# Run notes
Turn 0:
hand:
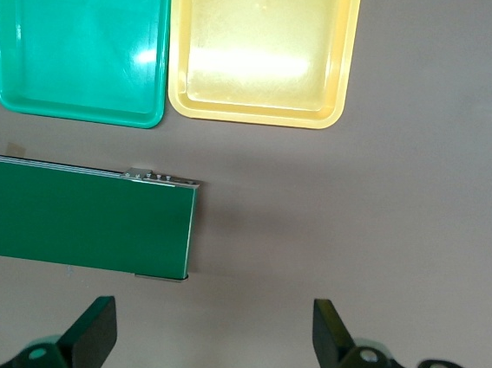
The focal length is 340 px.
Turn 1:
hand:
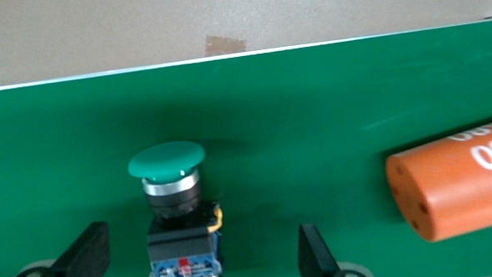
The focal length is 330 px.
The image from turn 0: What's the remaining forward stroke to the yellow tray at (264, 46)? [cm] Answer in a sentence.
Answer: That'd be 37.4 cm.
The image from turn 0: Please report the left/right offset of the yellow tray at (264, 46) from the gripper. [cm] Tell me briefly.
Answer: For the yellow tray at (264, 46): 5.1 cm to the right.
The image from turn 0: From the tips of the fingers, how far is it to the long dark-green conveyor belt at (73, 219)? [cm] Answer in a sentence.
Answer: The fingertips are 41.2 cm from the long dark-green conveyor belt at (73, 219).
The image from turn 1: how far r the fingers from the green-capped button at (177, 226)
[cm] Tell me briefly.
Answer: Something like 1.5 cm.
